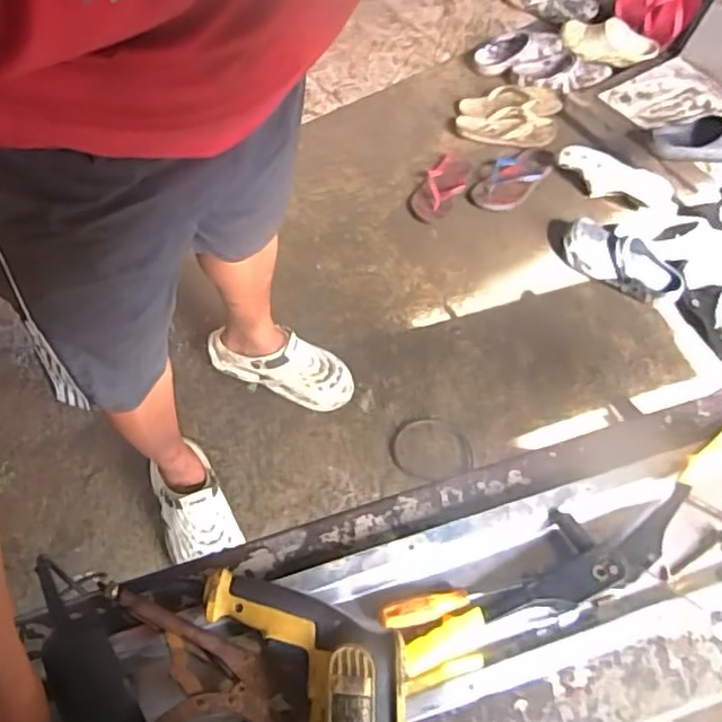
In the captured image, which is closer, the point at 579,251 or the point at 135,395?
the point at 135,395

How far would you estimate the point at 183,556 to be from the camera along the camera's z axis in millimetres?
1092

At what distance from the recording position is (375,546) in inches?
26.74

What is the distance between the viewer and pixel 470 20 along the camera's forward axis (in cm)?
202.3

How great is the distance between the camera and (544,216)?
65.98 inches

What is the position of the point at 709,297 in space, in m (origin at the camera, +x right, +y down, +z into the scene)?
(0.696, -0.126, 1.590)

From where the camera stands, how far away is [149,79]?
35.3 cm

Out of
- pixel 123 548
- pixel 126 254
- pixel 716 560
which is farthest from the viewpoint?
pixel 123 548

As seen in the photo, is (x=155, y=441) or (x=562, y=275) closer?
(x=155, y=441)

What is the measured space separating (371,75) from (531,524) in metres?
1.491

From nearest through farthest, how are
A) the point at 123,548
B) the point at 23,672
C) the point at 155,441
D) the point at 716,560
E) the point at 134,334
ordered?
the point at 23,672 → the point at 134,334 → the point at 716,560 → the point at 155,441 → the point at 123,548

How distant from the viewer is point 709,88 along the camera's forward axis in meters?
1.841

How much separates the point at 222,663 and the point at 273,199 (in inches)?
21.99

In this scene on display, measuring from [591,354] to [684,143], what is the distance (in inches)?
23.10

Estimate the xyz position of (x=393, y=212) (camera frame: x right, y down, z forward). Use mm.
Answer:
(52, -346, 1631)

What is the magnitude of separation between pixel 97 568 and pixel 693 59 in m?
1.852

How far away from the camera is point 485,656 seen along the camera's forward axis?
2.180 ft

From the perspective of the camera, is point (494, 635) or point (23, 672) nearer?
point (23, 672)

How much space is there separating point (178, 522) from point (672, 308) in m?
1.149

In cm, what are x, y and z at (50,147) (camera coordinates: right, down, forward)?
(-23.6, -16.1, 46.3)

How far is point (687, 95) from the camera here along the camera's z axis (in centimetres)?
183.7

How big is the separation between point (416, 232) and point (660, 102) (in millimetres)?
699

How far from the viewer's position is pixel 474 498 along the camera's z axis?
73.5cm
